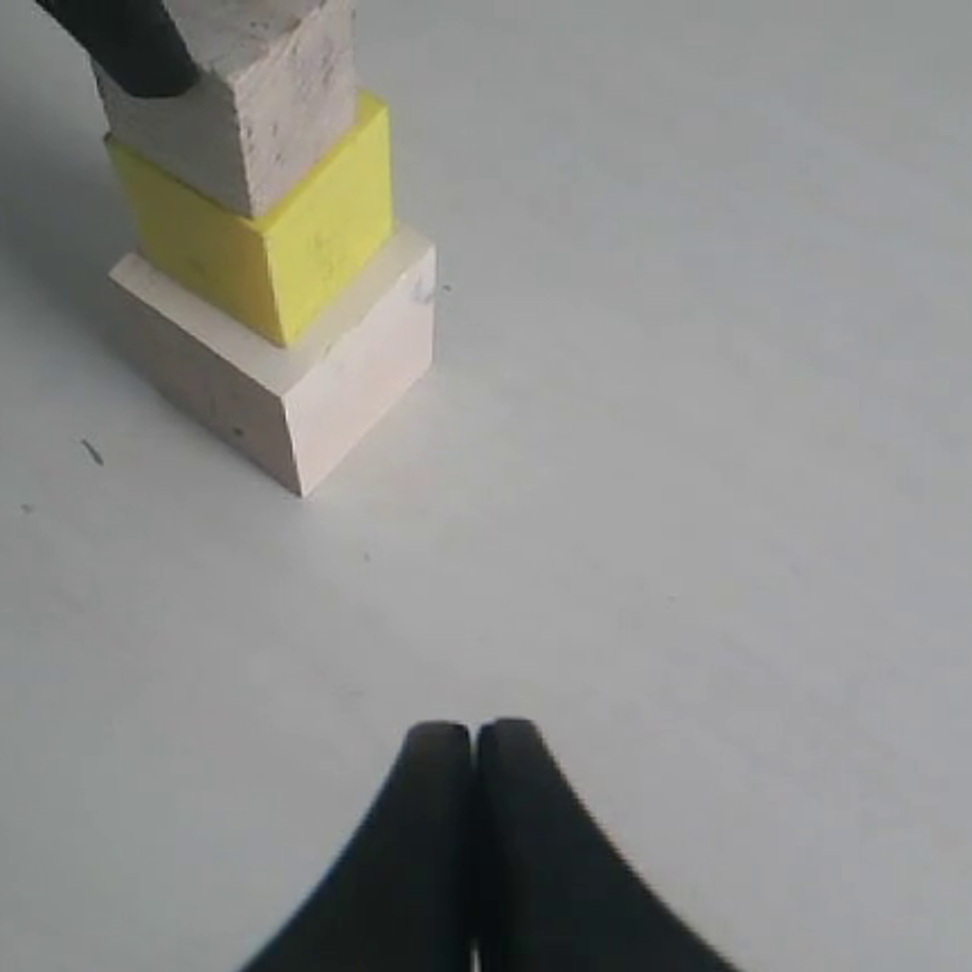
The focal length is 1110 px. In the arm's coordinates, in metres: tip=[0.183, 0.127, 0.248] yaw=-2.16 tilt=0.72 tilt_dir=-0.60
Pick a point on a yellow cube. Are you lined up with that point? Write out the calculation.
Yellow cube: pixel (275, 268)
Spot straight below the gripper: (436, 885)
Error right in the picture: about -0.052 m
Error up in the picture: about 0.167 m
Picture right, in the arm's axes = (cos(yaw), sin(yaw)) = (cos(-2.16), sin(-2.16)) = (-0.556, -0.831)
Picture up, in the arm's axes = (-sin(yaw), cos(yaw)) = (0.831, -0.556)
Move = error right * picture right + error up * picture up = -0.052 * (-0.556, -0.831) + 0.167 * (0.831, -0.556) = (0.168, -0.050) m
New position = tip + move = (0.183, 0.127) + (0.168, -0.050) = (0.351, 0.077) m
Length of the move = sqrt(0.168^2 + (-0.050)^2) = 0.175 m
Lined up (within 0.02 m)? 0.175 >= 0.02, so no
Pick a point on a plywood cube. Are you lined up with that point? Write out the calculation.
Plywood cube: pixel (271, 102)
Spot straight below the gripper: (436, 885)
Error right in the picture: about -0.048 m
Error up in the picture: about 0.185 m
Picture right, in the arm's axes = (cos(yaw), sin(yaw)) = (cos(-2.16), sin(-2.16)) = (-0.556, -0.831)
Picture up, in the arm's axes = (-sin(yaw), cos(yaw)) = (0.831, -0.556)
Move = error right * picture right + error up * picture up = -0.048 * (-0.556, -0.831) + 0.185 * (0.831, -0.556) = (0.180, -0.063) m
New position = tip + move = (0.183, 0.127) + (0.180, -0.063) = (0.363, 0.064) m
Length of the move = sqrt(0.180^2 + (-0.063)^2) = 0.191 m
Lined up (within 0.02 m)? 0.191 >= 0.02, so no
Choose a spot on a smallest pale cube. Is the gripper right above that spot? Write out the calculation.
Smallest pale cube: pixel (295, 406)
Spot straight below the gripper: (436, 885)
Error right in the picture: about -0.050 m
Error up in the picture: about 0.148 m
Picture right, in the arm's axes = (cos(yaw), sin(yaw)) = (cos(-2.16), sin(-2.16)) = (-0.556, -0.831)
Picture up, in the arm's axes = (-sin(yaw), cos(yaw)) = (0.831, -0.556)
Move = error right * picture right + error up * picture up = -0.050 * (-0.556, -0.831) + 0.148 * (0.831, -0.556) = (0.151, -0.041) m
New position = tip + move = (0.183, 0.127) + (0.151, -0.041) = (0.334, 0.086) m
Length of the move = sqrt(0.151^2 + (-0.041)^2) = 0.156 m
Lined up (within 0.02 m)? 0.156 >= 0.02, so no
